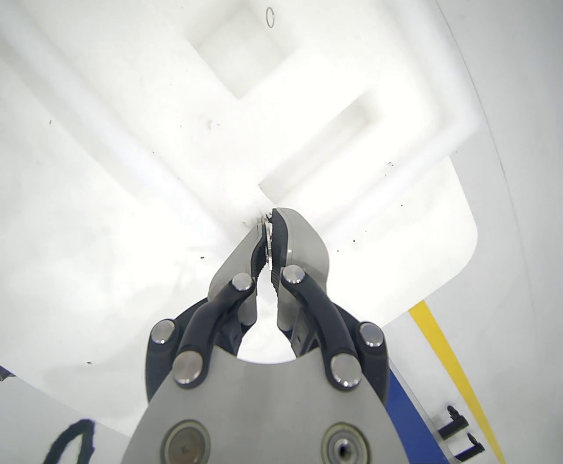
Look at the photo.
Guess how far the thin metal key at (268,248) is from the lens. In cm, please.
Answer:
Around 11.8cm.
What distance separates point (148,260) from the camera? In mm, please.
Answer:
Point (148,260) sits about 212mm away.
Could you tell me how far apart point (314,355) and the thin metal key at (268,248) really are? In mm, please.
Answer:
approx 64mm
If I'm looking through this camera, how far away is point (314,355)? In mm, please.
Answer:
It's about 62mm away.
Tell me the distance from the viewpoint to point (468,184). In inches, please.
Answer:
Approximately 35.1in.
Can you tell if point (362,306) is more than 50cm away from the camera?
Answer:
Nope.
